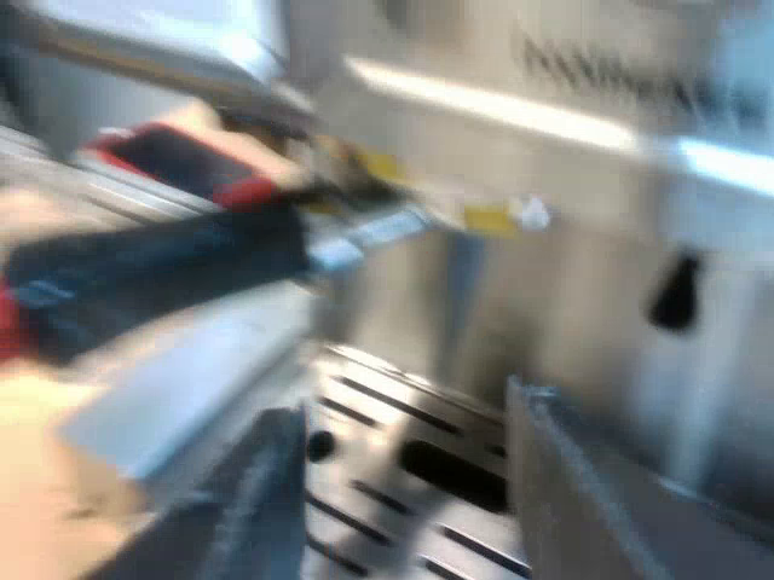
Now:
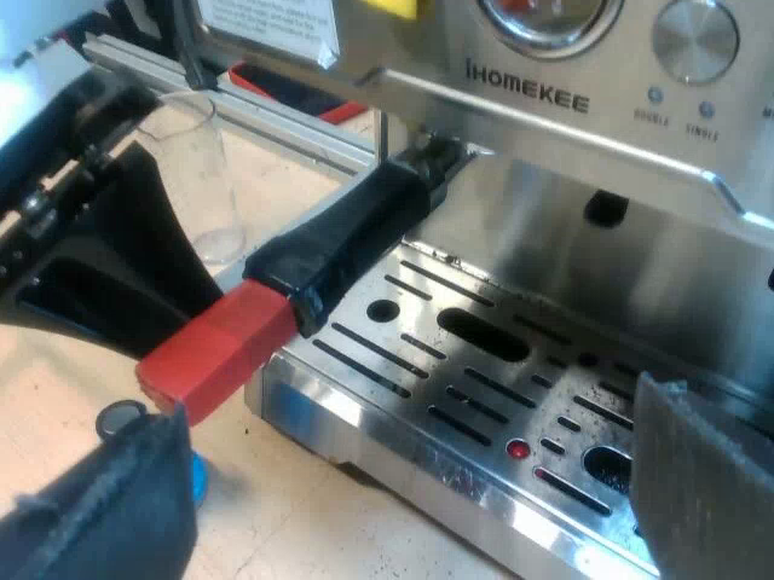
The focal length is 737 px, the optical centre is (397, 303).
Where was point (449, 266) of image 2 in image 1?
[398, 381]
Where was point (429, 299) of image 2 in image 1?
[378, 426]
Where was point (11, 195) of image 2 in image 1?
out of view
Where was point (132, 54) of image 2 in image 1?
out of view
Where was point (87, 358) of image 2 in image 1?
out of view
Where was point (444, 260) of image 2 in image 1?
[393, 374]
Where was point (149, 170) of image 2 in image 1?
out of view
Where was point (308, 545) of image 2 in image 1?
out of view
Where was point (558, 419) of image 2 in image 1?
out of view
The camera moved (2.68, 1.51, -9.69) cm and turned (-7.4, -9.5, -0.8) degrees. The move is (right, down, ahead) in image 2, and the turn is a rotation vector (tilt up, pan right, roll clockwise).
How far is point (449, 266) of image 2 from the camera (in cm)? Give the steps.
Same point in image 1: (398, 381)
Lens distortion: small
With the camera's turn undone = (398, 381) rotated by (7.4, 9.5, 0.8) degrees = (521, 287)
Disparity in x = 521 - 449 = 72 px
Pixels from centre = 521 - 397 = 124 px
Depth = (focal length * move right - pixels from centre * move ahead) / disparity = (737 * 2.68 - 124 * (-9.69)) / 72 = (1975.16 - (-1201.56)) / 72 = 3176.72 / 72 = 44.1 cm
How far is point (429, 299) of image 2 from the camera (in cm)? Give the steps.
Same point in image 1: (378, 426)
Lens distortion: small
With the camera's turn undone = (378, 426) rotated by (7.4, 9.5, 0.8) degrees = (499, 331)
Disparity in x = 499 - 429 = 70 px
Pixels from centre = 499 - 397 = 102 px
Depth = (focal length * move right - pixels from centre * move ahead) / disparity = (737 * 2.68 - 102 * (-9.69)) / 70 = (1975.16 - (-988.38)) / 70 = 2963.54 / 70 = 42.3 cm
